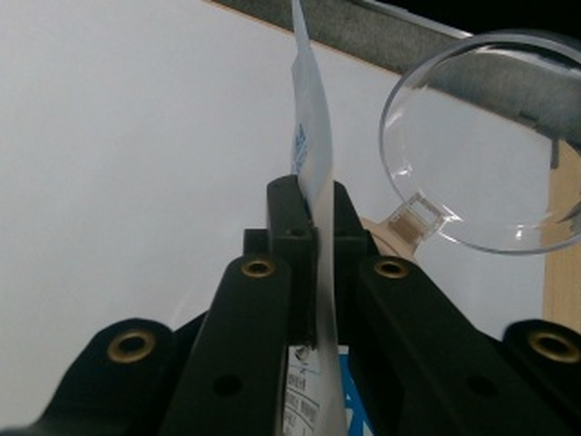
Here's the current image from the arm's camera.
When the surface at 251,331 and the surface at 338,106 are compared by distance to the camera, the closer is the surface at 251,331.
The surface at 182,226 and the surface at 483,189 are 0.233 metres apart.
The distance from the camera to the surface at 483,189 is 0.317 metres.
In camera coordinates, the surface at 182,226 has a depth of 0.260 metres.
The estimated depth of the surface at 273,211 from the camera is 0.099 metres.
